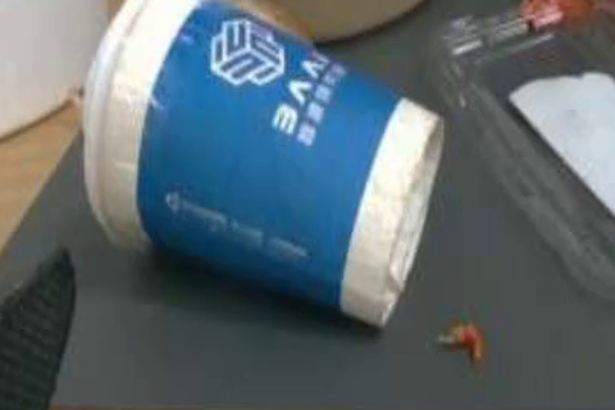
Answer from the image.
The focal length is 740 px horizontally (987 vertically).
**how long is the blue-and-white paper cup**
The true length of the blue-and-white paper cup, not its pixel size, is 13 cm.

